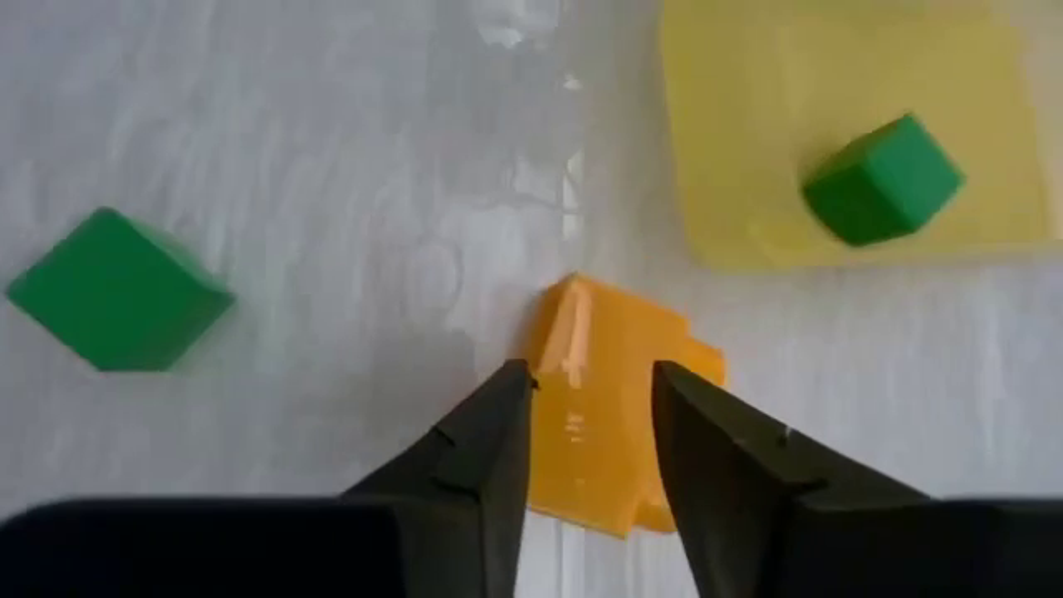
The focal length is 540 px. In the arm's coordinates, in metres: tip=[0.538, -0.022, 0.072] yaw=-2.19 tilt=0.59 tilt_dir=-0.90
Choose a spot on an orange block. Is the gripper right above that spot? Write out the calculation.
Orange block: at (600, 399)
Going straight down, the gripper lands at: (554, 394)
Offset right in the picture ≈ 0.013 m
Offset up in the picture ≈ -0.001 m
Picture right, in the arm's axes = (cos(yaw), sin(yaw)) = (cos(-2.19), sin(-2.19)) = (-0.580, -0.814)
Picture up, in the arm's axes = (-sin(yaw), cos(yaw)) = (0.814, -0.580)
Move = offset right × picture right + offset up × picture up = 0.013 × (-0.580, -0.814) + (-0.001) × (0.814, -0.580) = (-0.008, -0.010) m
Target = tip + move = (0.538, -0.022) + (-0.008, -0.010) = (0.530, -0.032) m
Distance to move = √((-0.008)² + (-0.010)²) = 0.013 m
Lined up (within 0.02 m)? 0.013 < 0.02, so yes
